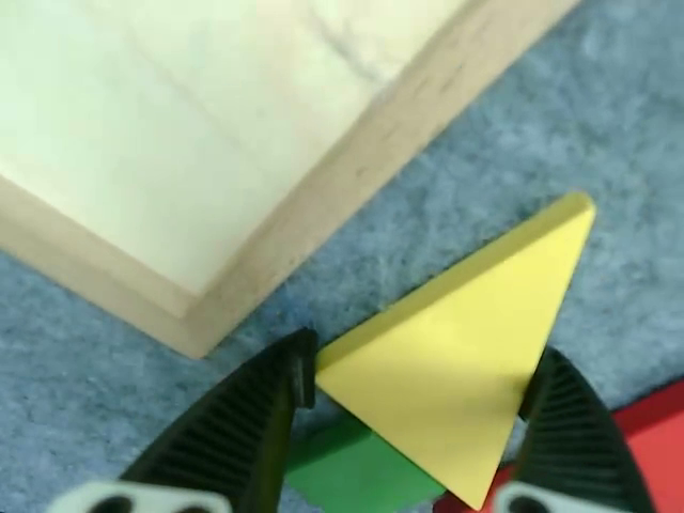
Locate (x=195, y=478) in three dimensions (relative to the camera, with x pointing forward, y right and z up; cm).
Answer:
(7.8, -2.6, -3.6)

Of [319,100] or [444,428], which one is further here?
[444,428]

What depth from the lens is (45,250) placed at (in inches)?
3.70

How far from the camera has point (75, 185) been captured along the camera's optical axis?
0.09m

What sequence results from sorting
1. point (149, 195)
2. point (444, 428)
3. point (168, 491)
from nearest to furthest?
point (168, 491), point (149, 195), point (444, 428)

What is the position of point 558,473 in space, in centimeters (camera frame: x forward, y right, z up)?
(8.0, 3.4, -3.6)

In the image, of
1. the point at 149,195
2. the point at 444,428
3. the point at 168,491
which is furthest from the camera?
the point at 444,428

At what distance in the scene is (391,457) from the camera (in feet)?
0.40

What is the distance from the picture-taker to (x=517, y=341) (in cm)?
9.9

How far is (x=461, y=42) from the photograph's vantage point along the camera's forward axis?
0.07 meters

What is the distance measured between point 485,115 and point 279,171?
0.122 ft

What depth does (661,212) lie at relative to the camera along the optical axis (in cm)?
8.9

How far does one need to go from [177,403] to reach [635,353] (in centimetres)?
11.6

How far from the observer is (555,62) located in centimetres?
7.6

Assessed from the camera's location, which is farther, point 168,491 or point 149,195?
point 149,195

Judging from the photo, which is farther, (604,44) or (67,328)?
(67,328)

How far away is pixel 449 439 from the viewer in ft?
0.38

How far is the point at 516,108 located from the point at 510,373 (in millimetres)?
55

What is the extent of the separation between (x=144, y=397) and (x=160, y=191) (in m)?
0.07

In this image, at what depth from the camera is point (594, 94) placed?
7.8cm

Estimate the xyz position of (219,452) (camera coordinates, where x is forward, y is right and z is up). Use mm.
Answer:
(84, -23, -34)

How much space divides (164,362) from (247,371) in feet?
0.12

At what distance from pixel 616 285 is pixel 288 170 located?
0.07m
